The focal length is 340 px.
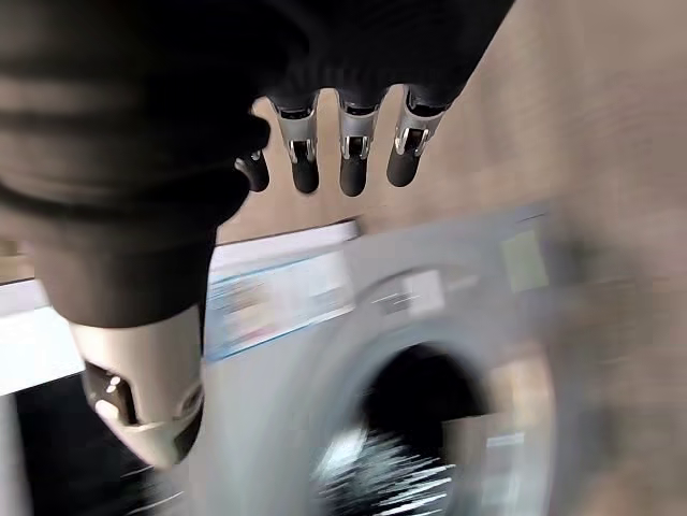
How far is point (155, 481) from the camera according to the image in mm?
268

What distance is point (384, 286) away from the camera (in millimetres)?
434

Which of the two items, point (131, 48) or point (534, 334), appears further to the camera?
point (534, 334)

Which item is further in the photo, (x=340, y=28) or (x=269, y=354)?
(x=269, y=354)

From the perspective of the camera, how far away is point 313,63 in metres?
0.084

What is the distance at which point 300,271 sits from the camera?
37.7 cm

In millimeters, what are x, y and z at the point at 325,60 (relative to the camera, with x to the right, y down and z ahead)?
(0, -54, 85)

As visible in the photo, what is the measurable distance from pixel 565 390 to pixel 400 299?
1.352 ft

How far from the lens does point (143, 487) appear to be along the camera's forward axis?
264 mm

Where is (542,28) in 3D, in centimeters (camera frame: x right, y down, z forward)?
(37.4, -42.6, 58.5)

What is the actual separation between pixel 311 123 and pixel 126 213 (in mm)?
113

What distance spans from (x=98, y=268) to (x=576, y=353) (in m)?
0.779

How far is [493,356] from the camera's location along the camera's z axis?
0.519 m

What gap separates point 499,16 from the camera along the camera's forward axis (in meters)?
0.087

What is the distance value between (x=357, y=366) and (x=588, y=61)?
2.014 ft

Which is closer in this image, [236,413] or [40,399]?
[40,399]

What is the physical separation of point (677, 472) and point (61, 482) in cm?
85.3

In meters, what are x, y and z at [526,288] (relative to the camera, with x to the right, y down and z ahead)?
(0.352, 0.025, 0.600)

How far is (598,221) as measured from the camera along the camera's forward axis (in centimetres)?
57.4

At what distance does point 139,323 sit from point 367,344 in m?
0.344

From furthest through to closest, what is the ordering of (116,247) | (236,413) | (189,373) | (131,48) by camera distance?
1. (236,413)
2. (189,373)
3. (116,247)
4. (131,48)

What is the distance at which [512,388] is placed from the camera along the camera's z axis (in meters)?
0.528

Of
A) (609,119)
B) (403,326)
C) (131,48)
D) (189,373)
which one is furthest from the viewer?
(609,119)
